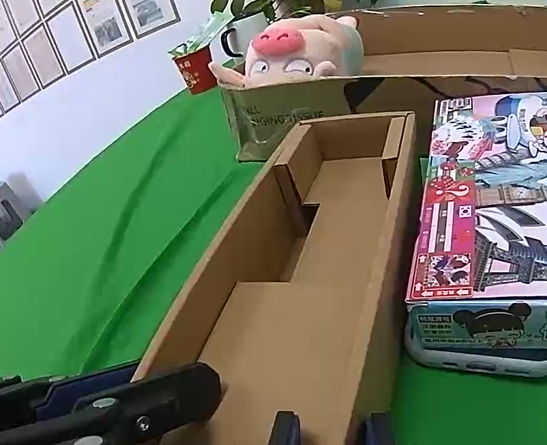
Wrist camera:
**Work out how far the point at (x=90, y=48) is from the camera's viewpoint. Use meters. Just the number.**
2.101

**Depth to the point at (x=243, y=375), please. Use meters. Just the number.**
0.149

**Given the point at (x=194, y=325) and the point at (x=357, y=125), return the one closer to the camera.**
point at (x=194, y=325)

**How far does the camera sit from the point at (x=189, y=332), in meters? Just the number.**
0.159

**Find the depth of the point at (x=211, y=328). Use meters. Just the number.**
0.172

